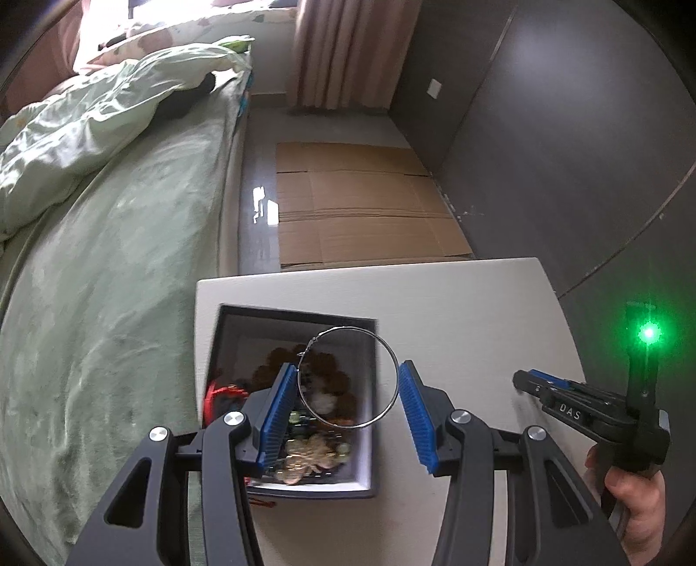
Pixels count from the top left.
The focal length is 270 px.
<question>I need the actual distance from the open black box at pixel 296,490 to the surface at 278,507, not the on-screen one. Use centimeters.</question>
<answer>about 6.2 centimetres</answer>
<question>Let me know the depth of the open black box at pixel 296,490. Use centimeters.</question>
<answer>about 12.2 centimetres</answer>
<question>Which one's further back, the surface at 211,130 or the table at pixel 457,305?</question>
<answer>the surface at 211,130</answer>
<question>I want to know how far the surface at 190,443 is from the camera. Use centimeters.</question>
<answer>about 6.6 centimetres</answer>
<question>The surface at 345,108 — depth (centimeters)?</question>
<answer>about 130.7 centimetres</answer>
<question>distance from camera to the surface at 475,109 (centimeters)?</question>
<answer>about 72.6 centimetres</answer>
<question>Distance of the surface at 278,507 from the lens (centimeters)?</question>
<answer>about 15.2 centimetres</answer>
